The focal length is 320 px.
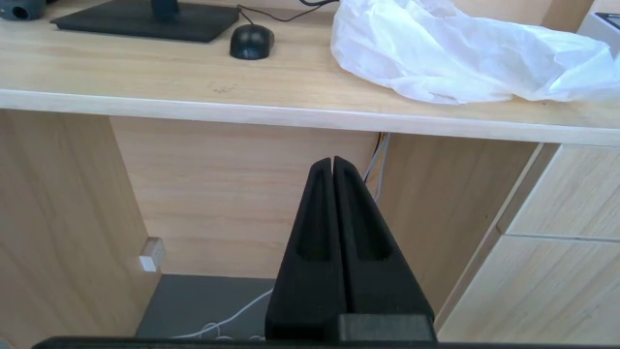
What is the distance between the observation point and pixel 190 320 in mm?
1074

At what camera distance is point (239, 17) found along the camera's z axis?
539 mm

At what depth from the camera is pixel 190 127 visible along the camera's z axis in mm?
811

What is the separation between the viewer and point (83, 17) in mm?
460

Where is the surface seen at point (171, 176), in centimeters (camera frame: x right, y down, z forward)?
(-37.6, -1.2, 91.4)

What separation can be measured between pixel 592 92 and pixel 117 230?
100.4 centimetres

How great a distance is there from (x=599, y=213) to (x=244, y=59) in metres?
0.472

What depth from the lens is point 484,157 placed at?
408 mm

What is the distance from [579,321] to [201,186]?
887mm

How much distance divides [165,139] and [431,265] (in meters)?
0.703

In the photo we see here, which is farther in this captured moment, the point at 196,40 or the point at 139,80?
the point at 196,40

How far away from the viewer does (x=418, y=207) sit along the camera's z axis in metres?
0.615

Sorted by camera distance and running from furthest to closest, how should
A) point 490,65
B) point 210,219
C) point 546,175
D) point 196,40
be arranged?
point 210,219 → point 196,40 → point 546,175 → point 490,65

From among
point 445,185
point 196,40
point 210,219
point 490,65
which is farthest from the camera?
point 210,219

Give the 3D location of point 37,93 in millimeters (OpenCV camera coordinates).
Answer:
(-240, -80, 286)

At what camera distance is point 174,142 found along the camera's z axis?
83.9 centimetres

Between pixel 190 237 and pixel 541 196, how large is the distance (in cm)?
99.2

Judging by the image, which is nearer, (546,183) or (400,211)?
(546,183)

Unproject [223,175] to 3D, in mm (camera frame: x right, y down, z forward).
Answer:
(-227, -14, 907)

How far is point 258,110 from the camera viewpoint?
0.954 feet

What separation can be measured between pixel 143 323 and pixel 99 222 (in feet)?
1.508

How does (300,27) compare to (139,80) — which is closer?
(139,80)

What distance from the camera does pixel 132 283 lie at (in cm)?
98.5
